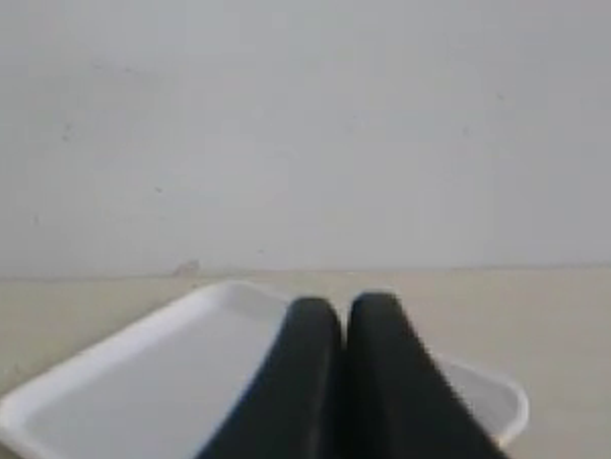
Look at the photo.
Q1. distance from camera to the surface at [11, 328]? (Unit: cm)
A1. 70.5

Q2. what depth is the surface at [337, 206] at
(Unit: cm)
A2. 70.7

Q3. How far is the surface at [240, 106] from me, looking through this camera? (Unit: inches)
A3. 27.0

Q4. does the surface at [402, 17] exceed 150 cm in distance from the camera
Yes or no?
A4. No

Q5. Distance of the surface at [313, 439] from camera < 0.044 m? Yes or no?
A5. No

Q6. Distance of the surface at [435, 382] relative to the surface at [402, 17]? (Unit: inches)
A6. 22.3

